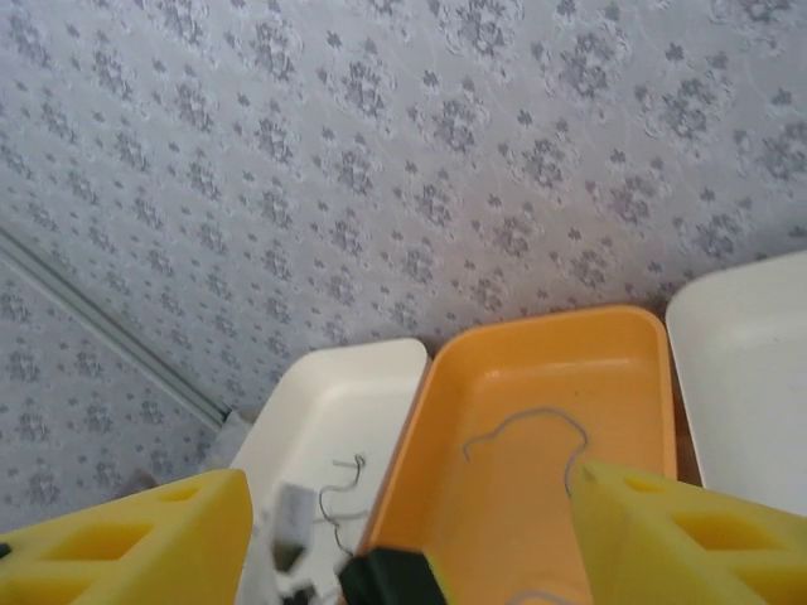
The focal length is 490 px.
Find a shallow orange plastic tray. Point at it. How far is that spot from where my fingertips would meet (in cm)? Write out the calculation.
Where the fingertips would meet: pixel (410, 489), depth ≈ 9.3 cm
Shallow orange plastic tray: pixel (486, 511), depth ≈ 47.5 cm
Forward = object depth - fingertip depth = 47.5 - 9.3 = 38.2 cm
Right of the fingertips ≈ 7.7 cm
Down from the fingertips ≈ 16.6 cm
Total distance = √(forward² + right² + down²) = √(38.2² + 7.7² + 16.6²) = 42.4 cm
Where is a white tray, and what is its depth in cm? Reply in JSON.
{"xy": [738, 320], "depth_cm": 45.4}
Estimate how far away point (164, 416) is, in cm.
85.2
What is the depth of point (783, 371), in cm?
42.3
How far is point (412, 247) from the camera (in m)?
0.55
